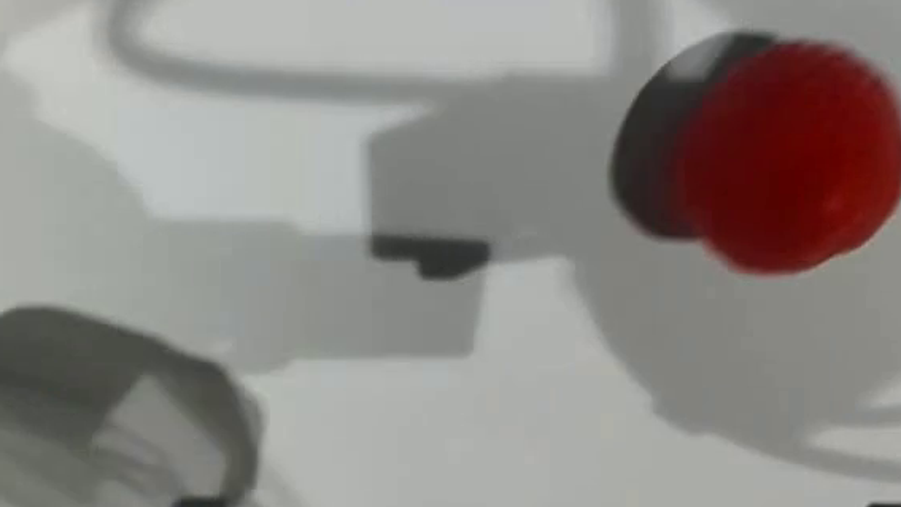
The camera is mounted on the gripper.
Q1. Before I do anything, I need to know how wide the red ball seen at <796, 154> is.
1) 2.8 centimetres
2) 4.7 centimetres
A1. 2) 4.7 centimetres

